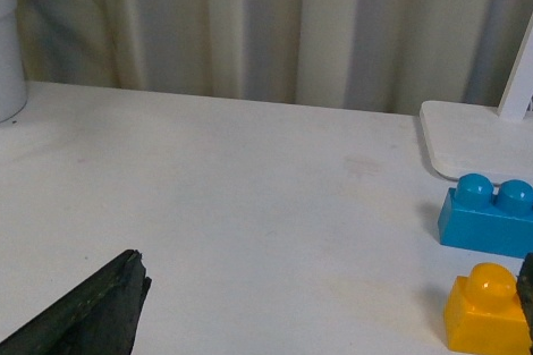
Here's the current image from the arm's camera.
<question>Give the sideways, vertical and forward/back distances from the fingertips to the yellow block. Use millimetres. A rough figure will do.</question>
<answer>Right 110 mm, then down 139 mm, then forward 114 mm.</answer>
